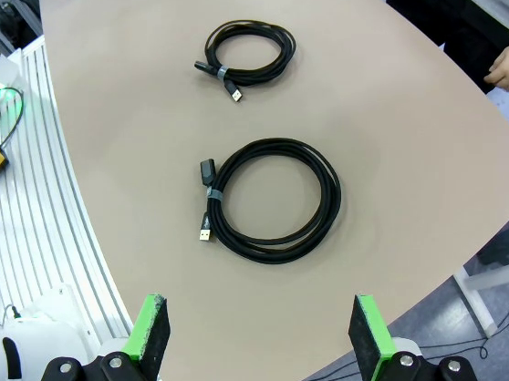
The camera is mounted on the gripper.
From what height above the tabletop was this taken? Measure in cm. ~36.6 centimeters.
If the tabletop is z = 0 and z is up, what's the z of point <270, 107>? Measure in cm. ~0.0 centimeters.
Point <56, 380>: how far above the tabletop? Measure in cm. ~28.2 centimeters.
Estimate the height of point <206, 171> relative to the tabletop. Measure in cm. ~1.6 centimeters.
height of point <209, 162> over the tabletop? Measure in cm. ~1.6 centimeters.
